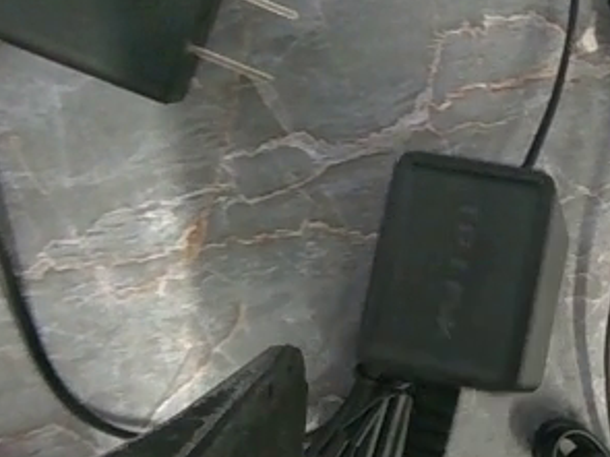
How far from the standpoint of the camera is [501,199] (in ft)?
0.524

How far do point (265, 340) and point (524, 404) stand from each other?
0.197ft

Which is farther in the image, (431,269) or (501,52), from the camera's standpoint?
(501,52)

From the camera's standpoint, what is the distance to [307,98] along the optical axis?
19.0cm

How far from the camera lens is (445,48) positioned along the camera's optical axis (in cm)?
18.7

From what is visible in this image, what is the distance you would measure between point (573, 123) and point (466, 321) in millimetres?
57

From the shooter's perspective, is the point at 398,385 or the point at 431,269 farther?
the point at 398,385

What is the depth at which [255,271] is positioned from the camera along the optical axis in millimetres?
196

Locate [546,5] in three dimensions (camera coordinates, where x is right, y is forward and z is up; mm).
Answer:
(51, 185, 48)

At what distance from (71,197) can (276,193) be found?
41mm

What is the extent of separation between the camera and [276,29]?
7.39 inches

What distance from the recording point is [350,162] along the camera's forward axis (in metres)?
0.192

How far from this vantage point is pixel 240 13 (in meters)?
0.187

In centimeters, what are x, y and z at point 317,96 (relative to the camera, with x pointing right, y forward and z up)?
(0.3, 19.0, 2.7)

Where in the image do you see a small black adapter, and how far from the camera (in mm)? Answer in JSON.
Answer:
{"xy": [462, 269], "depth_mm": 161}

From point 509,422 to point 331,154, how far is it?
7.4 cm

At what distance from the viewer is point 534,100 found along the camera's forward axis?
0.618ft

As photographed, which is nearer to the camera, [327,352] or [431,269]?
[431,269]
